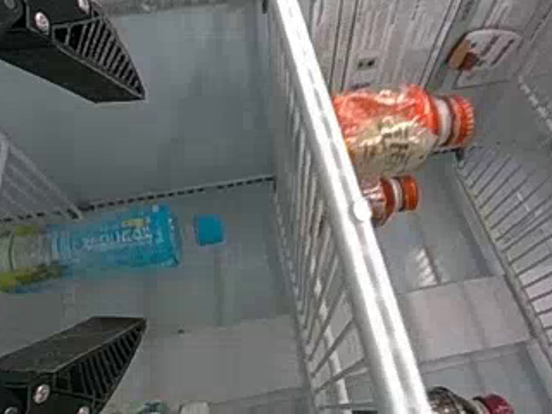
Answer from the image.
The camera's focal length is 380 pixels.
<question>Tell me the distance from the viewpoint to the point at (368, 254). In cm, please. Tell me briefly.</question>
<answer>Roughly 14.0 cm.</answer>
<question>Tell me the distance from the viewpoint to the point at (202, 145). In cm, please. Tell me briefly.</question>
<answer>Roughly 45.6 cm.</answer>
<question>Tell me the distance from the viewpoint to the point at (97, 387). In cm, please. Tell me briefly.</question>
<answer>Roughly 12.9 cm.</answer>
<question>Tell me the distance from the viewpoint to the point at (19, 373). In cm, please. Tell me briefly.</question>
<answer>Roughly 10.6 cm.</answer>
<question>Tell me the distance from the viewpoint to the point at (414, 144). In cm, please. Tell me briefly.</question>
<answer>Roughly 26.3 cm.</answer>
<question>Tell me the distance from the viewpoint to the point at (216, 364). In cm, please. Tell me briefly.</question>
<answer>Roughly 44.3 cm.</answer>
<question>Say how far the point at (202, 145) is from the point at (19, 373). In cm, please. Tell me briefly.</question>
<answer>~37.1 cm</answer>
